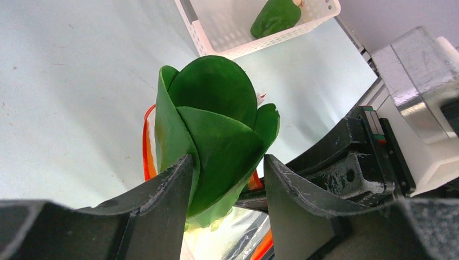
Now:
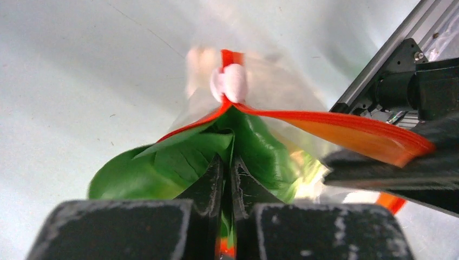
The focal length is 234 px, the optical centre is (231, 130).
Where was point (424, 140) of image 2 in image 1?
moved
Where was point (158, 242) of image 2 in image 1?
on the gripper
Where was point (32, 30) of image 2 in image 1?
[81, 90]
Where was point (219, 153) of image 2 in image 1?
moved
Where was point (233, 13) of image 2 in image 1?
hidden
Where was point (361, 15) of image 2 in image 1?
[321, 99]
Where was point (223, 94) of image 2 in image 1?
moved
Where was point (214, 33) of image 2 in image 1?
hidden
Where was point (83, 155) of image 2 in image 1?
[96, 188]
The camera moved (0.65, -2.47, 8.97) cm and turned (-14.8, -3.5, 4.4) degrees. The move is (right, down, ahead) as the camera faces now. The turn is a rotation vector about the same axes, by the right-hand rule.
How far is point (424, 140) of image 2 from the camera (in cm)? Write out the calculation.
Same point in image 1: it moved, so can't triangulate
Estimated depth ≈ 7.6 cm
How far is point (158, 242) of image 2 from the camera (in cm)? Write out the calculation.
Same point in image 1: it moves with the camera, so can't triangulate
Estimated depth ≈ 3.1 cm
